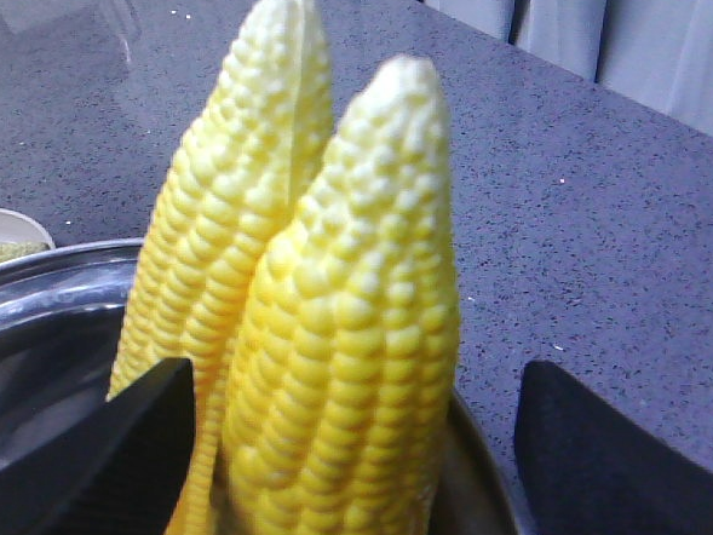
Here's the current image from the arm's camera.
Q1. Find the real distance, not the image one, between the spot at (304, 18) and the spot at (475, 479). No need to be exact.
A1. 11 centimeters

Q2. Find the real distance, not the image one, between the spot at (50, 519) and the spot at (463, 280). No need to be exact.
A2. 31 centimeters

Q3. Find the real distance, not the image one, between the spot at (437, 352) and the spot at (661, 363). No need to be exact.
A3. 26 centimeters

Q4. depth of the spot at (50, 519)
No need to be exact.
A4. 7 centimeters

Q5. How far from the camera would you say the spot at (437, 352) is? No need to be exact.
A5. 9 centimeters

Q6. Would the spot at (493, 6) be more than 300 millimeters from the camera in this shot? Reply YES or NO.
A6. YES

